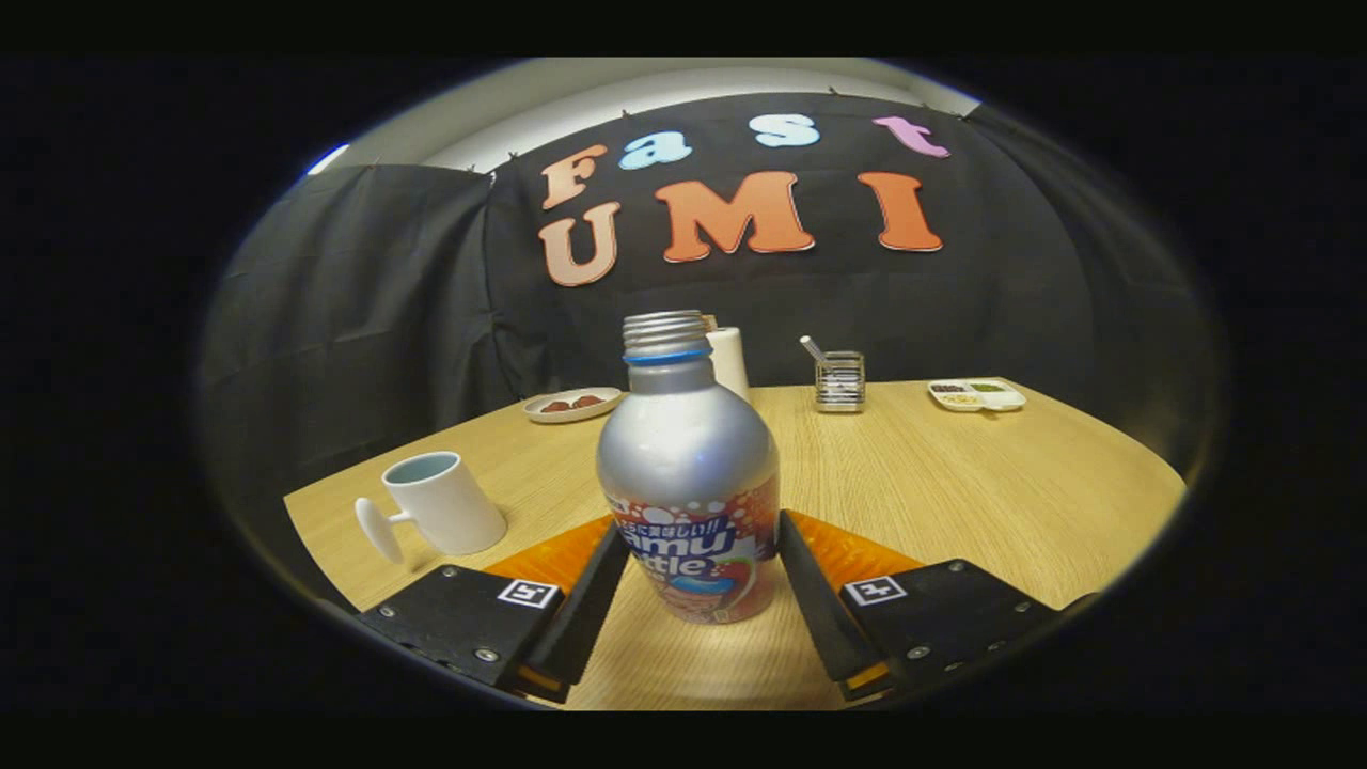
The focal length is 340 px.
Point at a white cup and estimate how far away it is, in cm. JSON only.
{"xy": [443, 502], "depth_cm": 19.9}
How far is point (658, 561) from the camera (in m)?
0.12
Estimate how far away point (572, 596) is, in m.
0.08
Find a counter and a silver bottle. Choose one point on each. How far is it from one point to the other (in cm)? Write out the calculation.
Counter: at (962, 481), depth ~ 23.0 cm
Silver bottle: at (689, 470), depth ~ 10.2 cm
Offset in the image plane ~ 25.7 cm
Depth offset = 23.0 - 10.2 = 12.8 cm
Distance = sqrt(offset in the image plane**2 + depth offset**2) = sqrt(25.7**2 + 12.8**2) = 28.7 cm
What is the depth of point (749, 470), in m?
0.11
